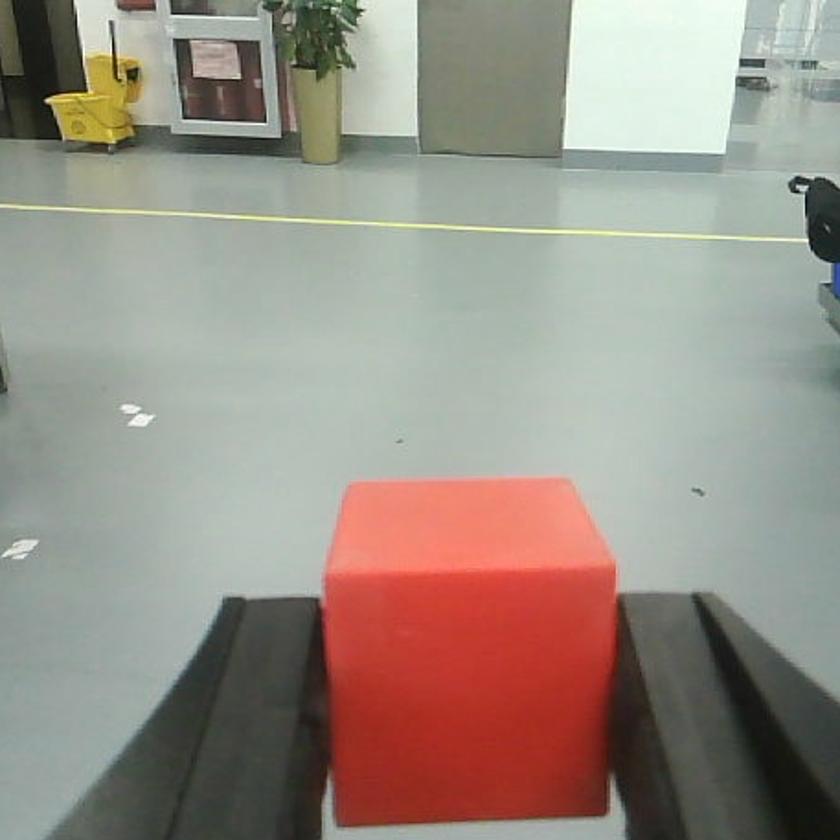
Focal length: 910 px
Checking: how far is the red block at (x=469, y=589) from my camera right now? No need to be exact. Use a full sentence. Along the camera's viewing axis, the red block at (x=469, y=589) is 11 centimeters out.
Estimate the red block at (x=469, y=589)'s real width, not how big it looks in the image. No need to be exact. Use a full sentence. The red block at (x=469, y=589) is approximately 3 centimeters in width.
